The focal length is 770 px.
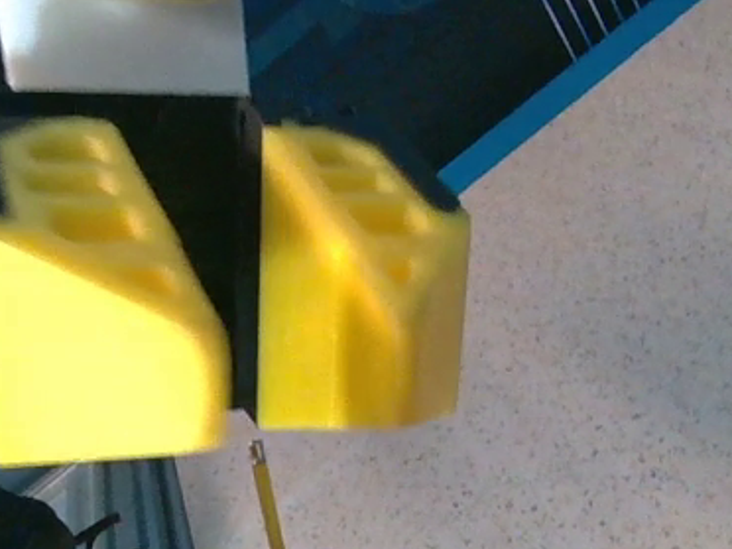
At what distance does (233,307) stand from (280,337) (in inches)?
1.25

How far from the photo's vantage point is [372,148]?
14.2 cm

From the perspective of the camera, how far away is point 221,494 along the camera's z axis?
0.530 metres

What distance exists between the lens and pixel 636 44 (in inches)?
28.32

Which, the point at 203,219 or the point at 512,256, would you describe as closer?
the point at 203,219

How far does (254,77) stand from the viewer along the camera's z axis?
0.665 meters

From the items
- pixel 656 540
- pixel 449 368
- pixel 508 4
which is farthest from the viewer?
pixel 508 4

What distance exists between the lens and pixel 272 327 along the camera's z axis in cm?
13.5

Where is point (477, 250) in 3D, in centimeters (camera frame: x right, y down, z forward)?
(8.1, -1.7, 58.6)

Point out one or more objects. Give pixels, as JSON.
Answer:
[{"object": "key", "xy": [270, 506]}]

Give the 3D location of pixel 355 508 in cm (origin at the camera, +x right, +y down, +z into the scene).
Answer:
(-0.6, 13.8, 44.7)

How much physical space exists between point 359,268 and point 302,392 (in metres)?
0.030

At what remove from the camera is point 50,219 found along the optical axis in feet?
0.314

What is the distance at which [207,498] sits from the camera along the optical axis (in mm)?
537

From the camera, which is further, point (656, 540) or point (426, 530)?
point (426, 530)

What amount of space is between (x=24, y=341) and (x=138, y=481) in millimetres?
551

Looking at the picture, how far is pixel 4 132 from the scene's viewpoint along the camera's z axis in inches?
4.61

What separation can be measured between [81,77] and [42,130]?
0.030 metres
